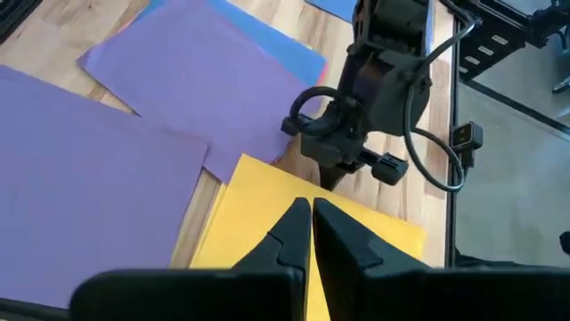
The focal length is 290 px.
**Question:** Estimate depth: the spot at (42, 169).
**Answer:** about 34.5 centimetres

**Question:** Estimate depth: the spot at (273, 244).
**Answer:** about 6.7 centimetres

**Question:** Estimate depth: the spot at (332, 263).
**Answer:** about 7.7 centimetres

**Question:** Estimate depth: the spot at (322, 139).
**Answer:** about 34.7 centimetres

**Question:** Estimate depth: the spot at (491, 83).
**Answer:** about 204.6 centimetres

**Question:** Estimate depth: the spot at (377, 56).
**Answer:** about 28.7 centimetres

